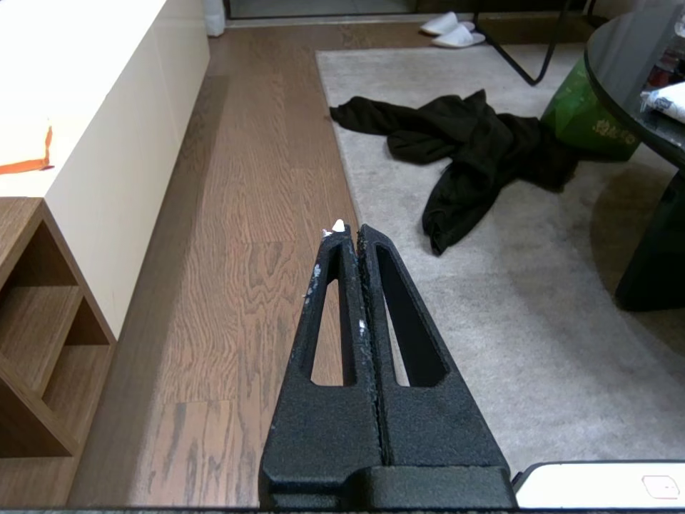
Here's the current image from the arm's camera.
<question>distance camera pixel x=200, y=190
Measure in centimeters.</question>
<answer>117.6 cm</answer>
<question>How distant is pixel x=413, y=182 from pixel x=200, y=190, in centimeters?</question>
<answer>55.0 cm</answer>
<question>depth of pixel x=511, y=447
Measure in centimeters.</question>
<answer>73.8 cm</answer>
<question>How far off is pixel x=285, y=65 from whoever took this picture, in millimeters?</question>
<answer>1747 mm</answer>
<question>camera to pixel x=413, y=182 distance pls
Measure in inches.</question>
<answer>48.5 in</answer>
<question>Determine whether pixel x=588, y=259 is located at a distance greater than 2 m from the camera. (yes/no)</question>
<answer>no</answer>
